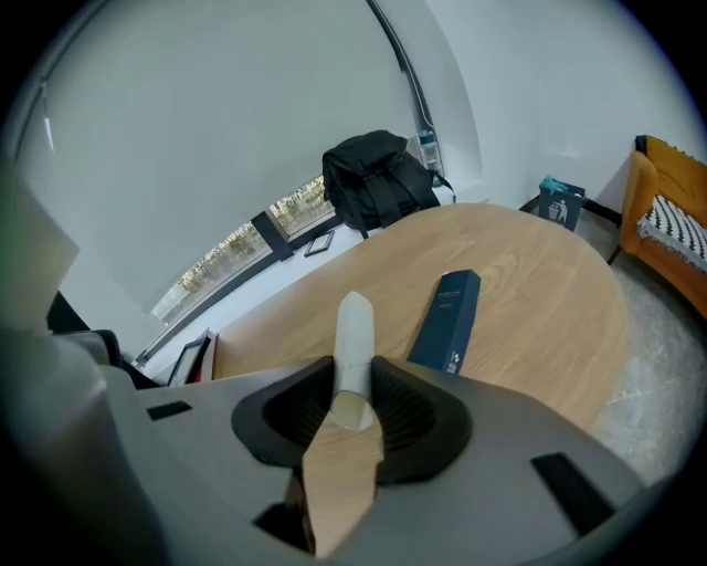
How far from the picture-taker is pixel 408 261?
294 millimetres

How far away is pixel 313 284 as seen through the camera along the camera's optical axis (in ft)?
1.213

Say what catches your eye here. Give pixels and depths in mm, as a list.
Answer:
- black backpack (376, 177): 505 mm
- dark blue box (446, 321): 157 mm
- white rolled paper tube (354, 336): 106 mm

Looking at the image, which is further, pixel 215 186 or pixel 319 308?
pixel 215 186

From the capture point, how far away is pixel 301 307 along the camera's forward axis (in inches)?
12.81

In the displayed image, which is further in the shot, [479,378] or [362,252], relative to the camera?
[362,252]

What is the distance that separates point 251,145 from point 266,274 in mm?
521

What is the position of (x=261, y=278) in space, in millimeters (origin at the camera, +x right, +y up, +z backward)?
(-421, 9, -691)

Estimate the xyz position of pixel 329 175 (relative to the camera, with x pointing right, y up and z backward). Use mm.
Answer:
(-90, 374, -535)

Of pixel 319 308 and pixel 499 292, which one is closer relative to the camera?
pixel 499 292

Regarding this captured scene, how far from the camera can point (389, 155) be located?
480mm

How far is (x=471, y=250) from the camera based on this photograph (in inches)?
9.75

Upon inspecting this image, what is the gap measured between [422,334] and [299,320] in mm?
222

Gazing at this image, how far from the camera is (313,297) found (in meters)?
0.334

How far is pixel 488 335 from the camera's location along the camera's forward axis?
15.1 cm

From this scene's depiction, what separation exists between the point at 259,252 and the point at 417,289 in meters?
0.797

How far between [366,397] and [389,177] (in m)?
0.603

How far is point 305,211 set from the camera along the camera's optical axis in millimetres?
758
